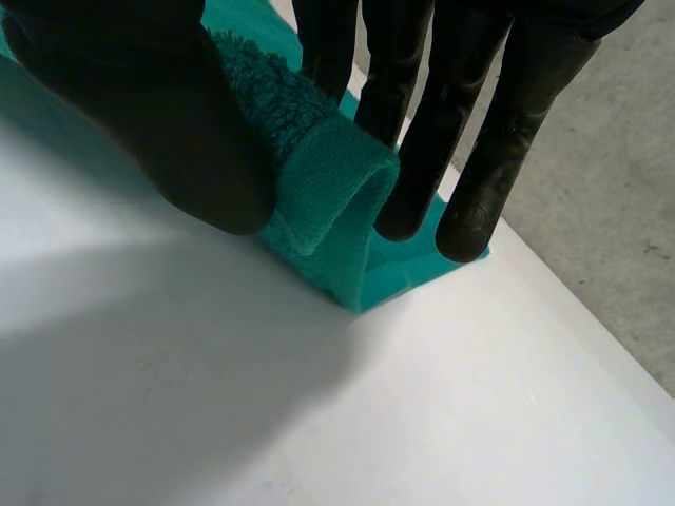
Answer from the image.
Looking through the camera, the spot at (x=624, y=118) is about 0.505m away.
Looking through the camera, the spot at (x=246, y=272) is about 0.178m away.
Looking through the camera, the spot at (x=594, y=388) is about 0.346m away.
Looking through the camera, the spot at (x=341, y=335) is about 0.188m away.
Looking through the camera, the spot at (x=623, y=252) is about 0.529m away.
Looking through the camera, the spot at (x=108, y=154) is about 0.176m away.
